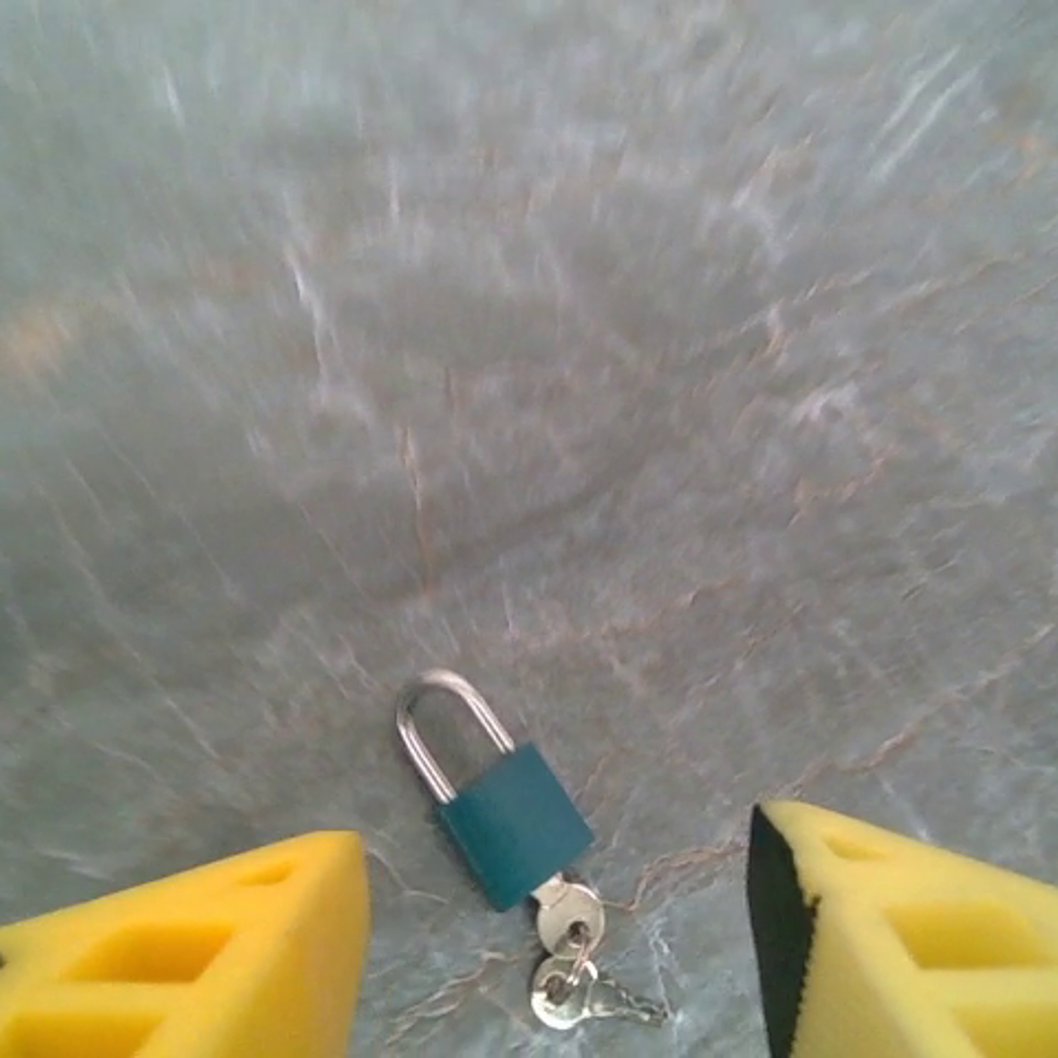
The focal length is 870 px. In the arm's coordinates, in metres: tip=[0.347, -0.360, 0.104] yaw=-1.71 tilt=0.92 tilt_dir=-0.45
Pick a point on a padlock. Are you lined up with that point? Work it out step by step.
Padlock: pixel (512, 823)
Going straight down, the gripper lands at: (393, 877)
Gap right in the image ≈ 0.022 m
Gap up in the image ≈ 0.011 m
Image right, in the arm's axes = (cos(yaw), sin(yaw)) = (cos(-1.71), sin(-1.71)) = (-0.139, -0.990)
Image up, in the arm's axes = (-sin(yaw), cos(yaw)) = (0.990, -0.139)
Move = gap right × image right + gap up × image up = 0.022 × (-0.139, -0.990) + 0.011 × (0.990, -0.139) = (0.008, -0.023) m
Goal = tip + move = (0.347, -0.360) + (0.008, -0.023) = (0.355, -0.383) m
Distance to move = √(0.008² + (-0.023)²) = 0.024 m
Lined up (within 0.02 m)? 0.024 ≥ 0.02, so no
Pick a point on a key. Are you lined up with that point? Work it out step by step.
Key: pixel (565, 920)
Going straight down, the gripper lands at: (393, 877)
Gap right in the image ≈ 0.035 m
Gap up in the image ≈ -0.008 m
Image right, in the arm's axes = (cos(yaw), sin(yaw)) = (cos(-1.71), sin(-1.71)) = (-0.139, -0.990)
Image up, in the arm's axes = (-sin(yaw), cos(yaw)) = (0.990, -0.139)
Move = gap right × image right + gap up × image up = 0.035 × (-0.139, -0.990) + (-0.008) × (0.990, -0.139) = (-0.013, -0.034) m
Goal = tip + move = (0.347, -0.360) + (-0.013, -0.034) = (0.334, -0.394) m
Distance to move = √((-0.013)² + (-0.034)²) = 0.036 m
Lined up (within 0.02 m)? 0.036 ≥ 0.02, so no
